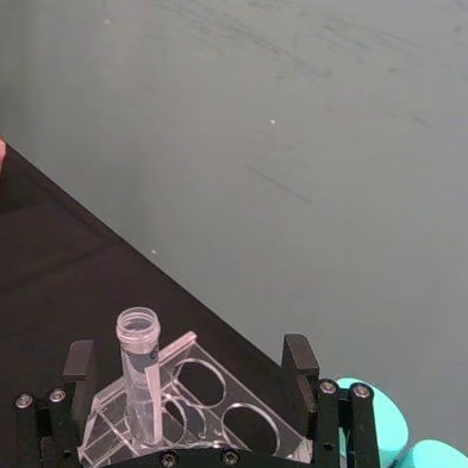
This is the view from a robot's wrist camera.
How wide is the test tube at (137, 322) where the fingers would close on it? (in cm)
roughly 1.5 centimetres

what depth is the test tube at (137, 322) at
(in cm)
roughly 21.1 centimetres

